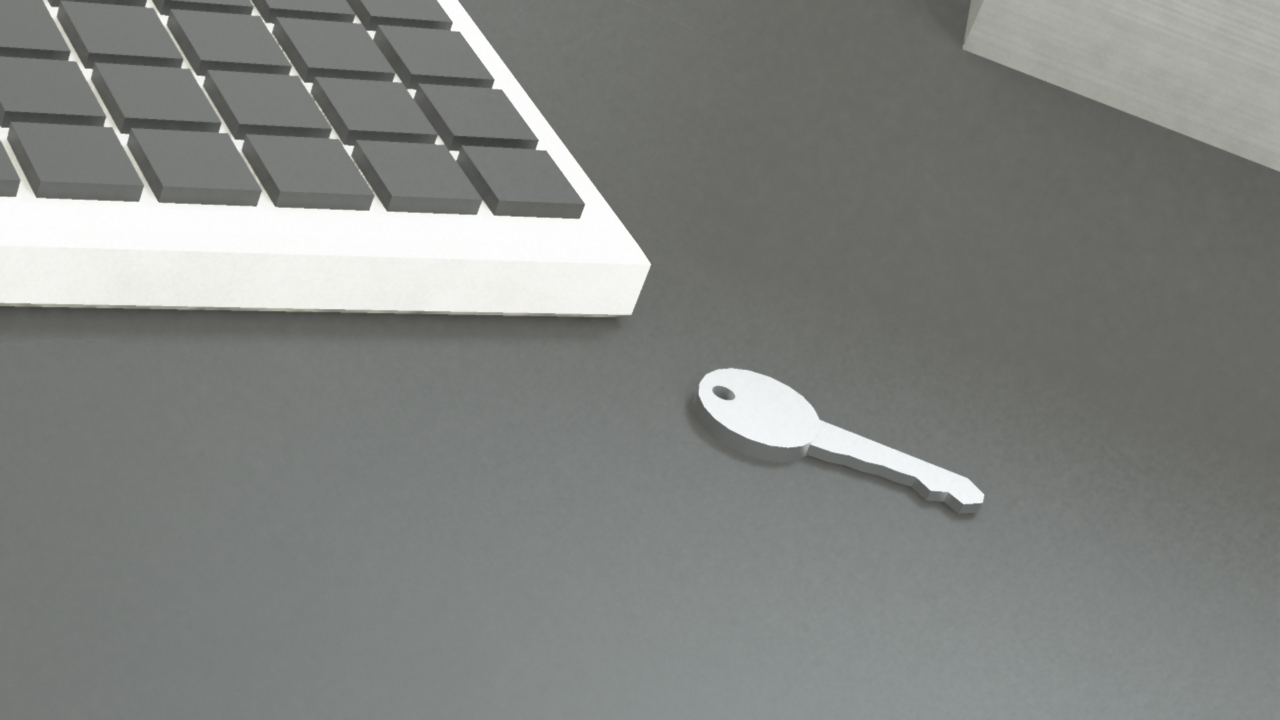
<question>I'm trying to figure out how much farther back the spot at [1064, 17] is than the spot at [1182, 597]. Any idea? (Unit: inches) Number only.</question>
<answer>6</answer>
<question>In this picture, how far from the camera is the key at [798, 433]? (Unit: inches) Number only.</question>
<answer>18</answer>
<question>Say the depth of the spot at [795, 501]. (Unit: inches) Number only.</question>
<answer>18</answer>
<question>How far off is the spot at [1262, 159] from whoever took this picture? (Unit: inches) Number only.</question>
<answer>24</answer>
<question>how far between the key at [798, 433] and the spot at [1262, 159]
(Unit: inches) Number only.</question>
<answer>8</answer>
